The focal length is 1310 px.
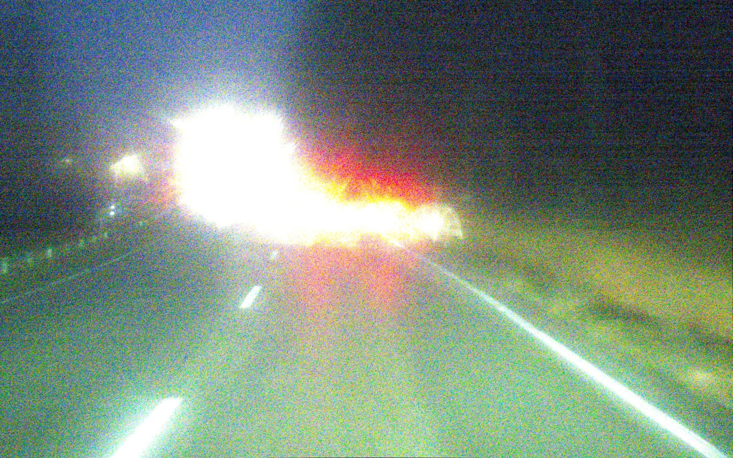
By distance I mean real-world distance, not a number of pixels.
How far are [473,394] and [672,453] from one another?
7.11ft

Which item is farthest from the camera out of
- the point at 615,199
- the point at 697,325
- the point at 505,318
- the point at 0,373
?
the point at 615,199

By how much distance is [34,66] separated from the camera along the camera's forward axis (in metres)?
40.7

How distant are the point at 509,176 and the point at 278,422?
41.6m

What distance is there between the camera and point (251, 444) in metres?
8.19

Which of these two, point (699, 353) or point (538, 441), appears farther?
point (699, 353)

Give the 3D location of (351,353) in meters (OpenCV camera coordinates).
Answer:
(-0.13, 1.25, 12.76)

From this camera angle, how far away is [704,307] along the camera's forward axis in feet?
50.1

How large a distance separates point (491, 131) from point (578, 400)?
47.6 m

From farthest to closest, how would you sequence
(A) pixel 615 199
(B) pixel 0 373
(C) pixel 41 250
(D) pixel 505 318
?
1. (A) pixel 615 199
2. (C) pixel 41 250
3. (D) pixel 505 318
4. (B) pixel 0 373

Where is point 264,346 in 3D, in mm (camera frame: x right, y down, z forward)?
(-1013, 1237, 13294)

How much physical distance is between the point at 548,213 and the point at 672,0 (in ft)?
38.3

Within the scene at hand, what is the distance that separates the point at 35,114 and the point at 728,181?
70.9ft

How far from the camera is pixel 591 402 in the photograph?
9.81 metres

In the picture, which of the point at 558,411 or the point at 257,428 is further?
the point at 558,411

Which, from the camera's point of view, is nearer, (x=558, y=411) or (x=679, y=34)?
(x=558, y=411)

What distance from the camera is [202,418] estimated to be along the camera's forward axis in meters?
8.98

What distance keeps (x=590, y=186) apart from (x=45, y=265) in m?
16.3

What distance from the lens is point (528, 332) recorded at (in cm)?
1531

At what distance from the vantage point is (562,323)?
15687mm

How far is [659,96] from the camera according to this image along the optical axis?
1492 inches

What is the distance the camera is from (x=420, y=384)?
35.0 feet

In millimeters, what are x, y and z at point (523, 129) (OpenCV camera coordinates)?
(6110, -3607, 50231)
